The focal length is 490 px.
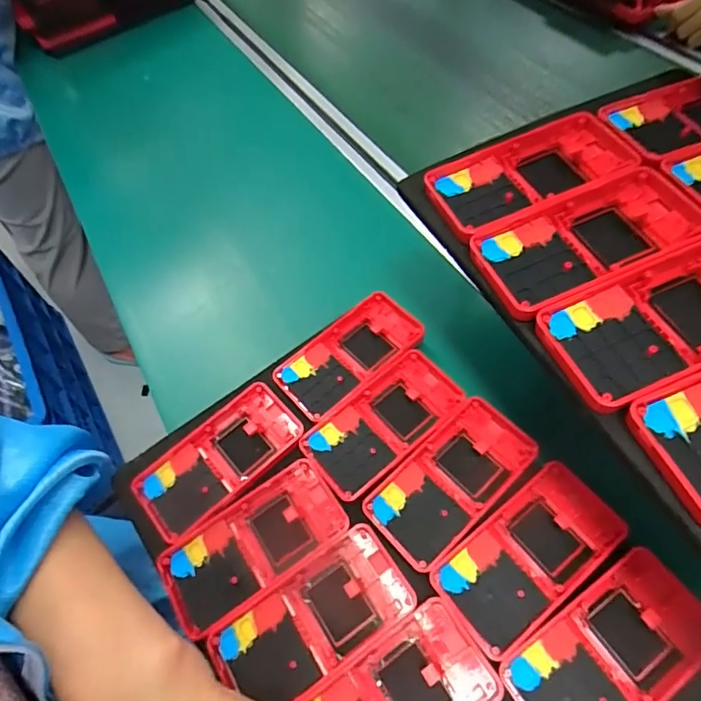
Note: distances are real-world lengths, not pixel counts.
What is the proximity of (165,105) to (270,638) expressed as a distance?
742mm

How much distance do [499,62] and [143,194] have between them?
2.317ft

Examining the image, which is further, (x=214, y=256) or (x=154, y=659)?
(x=214, y=256)

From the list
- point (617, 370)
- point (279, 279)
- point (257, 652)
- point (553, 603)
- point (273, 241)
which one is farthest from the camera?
point (279, 279)

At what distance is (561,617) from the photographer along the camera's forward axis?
0.294m

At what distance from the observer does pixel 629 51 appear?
733 millimetres

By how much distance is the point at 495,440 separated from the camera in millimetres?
361

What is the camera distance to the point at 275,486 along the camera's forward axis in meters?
0.355

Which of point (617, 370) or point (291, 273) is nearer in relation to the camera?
point (617, 370)

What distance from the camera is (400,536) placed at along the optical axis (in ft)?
1.088

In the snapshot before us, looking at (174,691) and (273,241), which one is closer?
(174,691)

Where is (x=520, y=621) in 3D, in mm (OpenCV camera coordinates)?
(103, 164, 297)

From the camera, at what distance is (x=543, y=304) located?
261mm

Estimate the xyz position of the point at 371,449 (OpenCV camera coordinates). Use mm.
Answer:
(15, 72, 357)

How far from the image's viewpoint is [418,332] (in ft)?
1.341

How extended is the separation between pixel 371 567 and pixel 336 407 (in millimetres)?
116

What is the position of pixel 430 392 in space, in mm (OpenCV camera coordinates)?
(64, 33, 389)

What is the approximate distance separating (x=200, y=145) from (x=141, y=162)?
159mm

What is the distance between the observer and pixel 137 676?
0.247 m

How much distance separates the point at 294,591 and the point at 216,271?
0.890m

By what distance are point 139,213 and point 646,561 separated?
99.9 centimetres

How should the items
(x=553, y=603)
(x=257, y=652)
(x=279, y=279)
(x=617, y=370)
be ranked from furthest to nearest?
(x=279, y=279) > (x=257, y=652) > (x=553, y=603) > (x=617, y=370)

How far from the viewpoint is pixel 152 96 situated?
750mm
